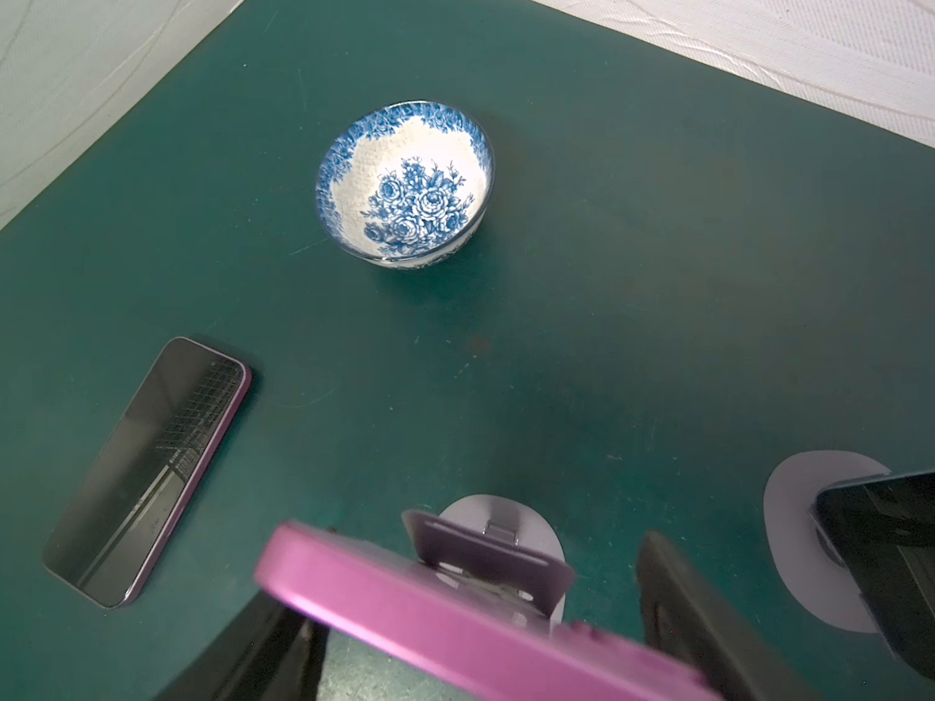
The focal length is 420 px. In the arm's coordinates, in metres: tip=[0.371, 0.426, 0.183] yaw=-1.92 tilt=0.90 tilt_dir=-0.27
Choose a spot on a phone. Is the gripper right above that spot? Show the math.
Phone: at (105, 542)
Where the gripper would land: (483, 554)
Offset right in the image ~ -0.252 m
Offset up in the image ~ -0.004 m
Image right, in the arm's axes = (cos(yaw), sin(yaw)) = (cos(-1.92), sin(-1.92)) = (-0.342, -0.940)
Image up, in the arm's axes = (-sin(yaw), cos(yaw)) = (0.940, -0.342)
Move = offset right * image right + offset up * image up = -0.252 * (-0.342, -0.940) + (-0.004) * (0.940, -0.342) = (0.082, 0.238) m
New position = tip + move = (0.371, 0.426) + (0.082, 0.238) = (0.453, 0.664) m
Length of the move = sqrt(0.082**2 + 0.238**2) = 0.252 m
Lined up (within 0.02 m)? 0.252 >= 0.02, so no
